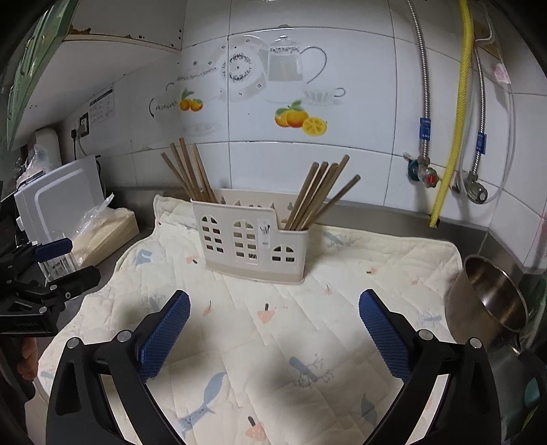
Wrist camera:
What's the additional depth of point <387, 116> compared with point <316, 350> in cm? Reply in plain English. Around 5.8 cm deeper.
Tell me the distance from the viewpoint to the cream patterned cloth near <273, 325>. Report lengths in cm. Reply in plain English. It's roughly 28.6 cm from the lens.
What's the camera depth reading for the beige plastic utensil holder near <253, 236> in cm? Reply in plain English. That's 32.7 cm.
